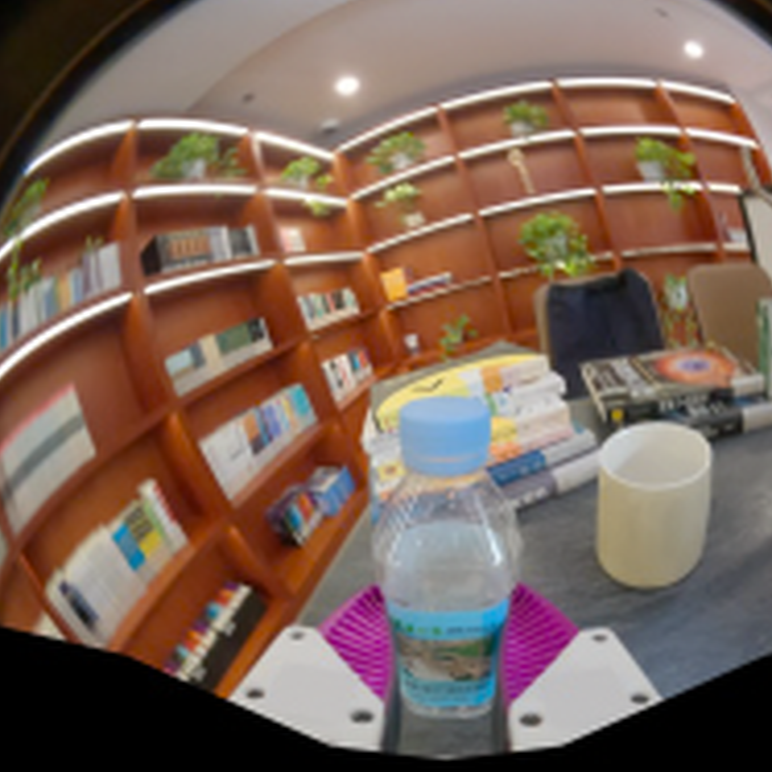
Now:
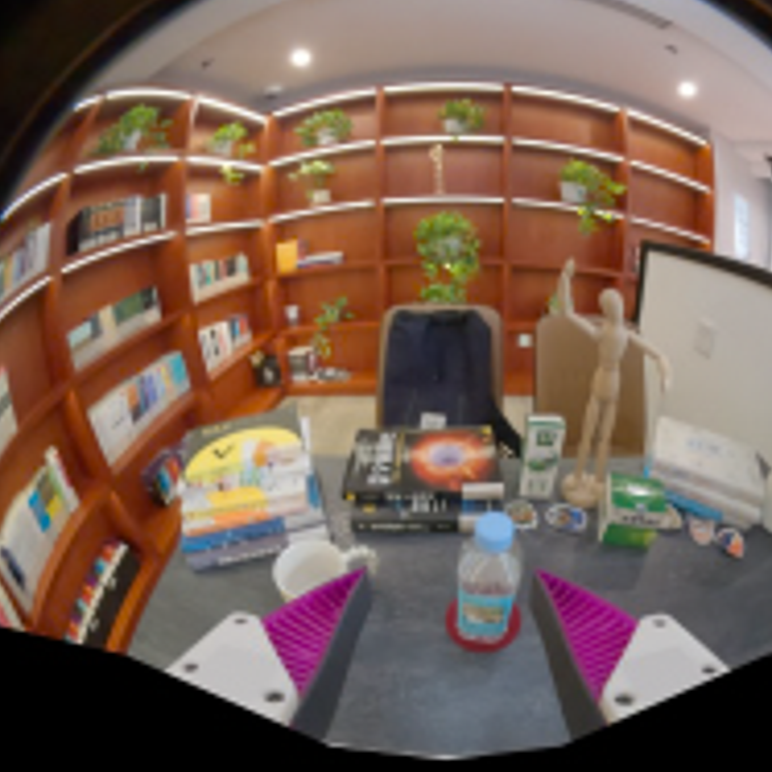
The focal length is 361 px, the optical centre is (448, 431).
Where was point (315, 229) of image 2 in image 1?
[417, 254]
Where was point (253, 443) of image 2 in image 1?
[474, 371]
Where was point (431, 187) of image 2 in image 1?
[522, 192]
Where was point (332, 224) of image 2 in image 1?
[433, 246]
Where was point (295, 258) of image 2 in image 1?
[403, 285]
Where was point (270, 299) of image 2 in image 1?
[386, 329]
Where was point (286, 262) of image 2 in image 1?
[395, 290]
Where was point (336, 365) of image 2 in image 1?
hidden
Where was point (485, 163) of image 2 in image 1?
[563, 158]
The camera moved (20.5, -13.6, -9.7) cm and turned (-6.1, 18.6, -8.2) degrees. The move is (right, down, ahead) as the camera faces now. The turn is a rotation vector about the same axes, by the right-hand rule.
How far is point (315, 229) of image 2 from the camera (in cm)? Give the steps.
In image 1: (417, 254)
Lens distortion: too large to triangulate
Estimated depth ≈ 209.4 cm
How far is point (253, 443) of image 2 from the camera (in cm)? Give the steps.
In image 1: (474, 371)
Lens distortion: too large to triangulate
Estimated depth ≈ 48.6 cm
